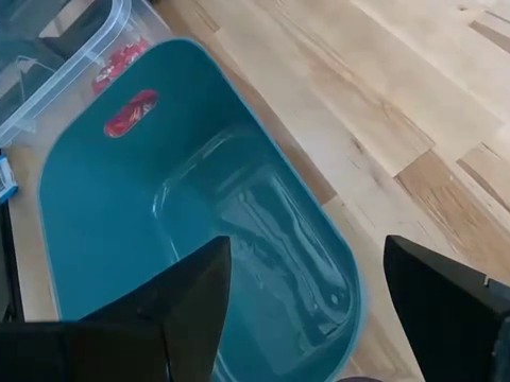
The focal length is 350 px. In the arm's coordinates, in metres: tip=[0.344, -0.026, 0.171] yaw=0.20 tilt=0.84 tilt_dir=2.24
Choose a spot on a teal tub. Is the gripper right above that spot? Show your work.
Teal tub: at (199, 212)
Where the gripper would land: (401, 294)
Offset right in the picture ≈ -0.189 m
Offset up in the picture ≈ 0.087 m
Picture right, in the arm's axes = (cos(yaw), sin(yaw)) = (cos(0.20), sin(0.20)) = (0.980, 0.199)
Picture up, in the arm's axes = (-sin(yaw), cos(yaw)) = (-0.199, 0.980)
Move = offset right × picture right + offset up × picture up = -0.189 × (0.980, 0.199) + 0.087 × (-0.199, 0.980) = (-0.203, 0.048) m
Target = tip + move = (0.344, -0.026) + (-0.203, 0.048) = (0.141, 0.022) m
Distance to move = √((-0.203)² + 0.048²) = 0.209 m
Lined up (within 0.02 m)? 0.209 ≥ 0.02, so no
